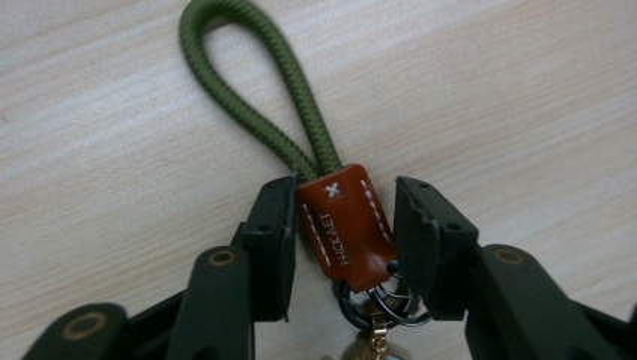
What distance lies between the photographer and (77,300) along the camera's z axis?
106mm

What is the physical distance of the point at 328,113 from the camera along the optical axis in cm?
11.0

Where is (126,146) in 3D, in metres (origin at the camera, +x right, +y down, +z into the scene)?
(-0.061, -0.011, 0.104)

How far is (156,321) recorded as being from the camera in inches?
2.41

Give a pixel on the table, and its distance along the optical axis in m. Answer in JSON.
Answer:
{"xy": [510, 105], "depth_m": 0.117}

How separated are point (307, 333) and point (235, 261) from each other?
0.065 m

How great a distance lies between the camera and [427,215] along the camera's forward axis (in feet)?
0.250

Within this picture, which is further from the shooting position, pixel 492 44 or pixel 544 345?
pixel 492 44

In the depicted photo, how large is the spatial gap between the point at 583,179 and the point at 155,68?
0.158 metres

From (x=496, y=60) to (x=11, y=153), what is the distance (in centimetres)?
16.3

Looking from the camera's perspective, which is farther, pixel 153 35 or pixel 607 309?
pixel 607 309

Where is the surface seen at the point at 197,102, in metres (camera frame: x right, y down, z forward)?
(-0.039, -0.025, 0.105)

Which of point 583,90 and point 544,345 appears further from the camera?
point 583,90

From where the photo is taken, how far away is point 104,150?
0.103 m

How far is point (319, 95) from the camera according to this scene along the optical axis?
10.9 cm

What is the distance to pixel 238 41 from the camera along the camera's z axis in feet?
0.346

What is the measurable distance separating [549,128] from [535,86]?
0.054 feet

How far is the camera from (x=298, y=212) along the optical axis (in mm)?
96
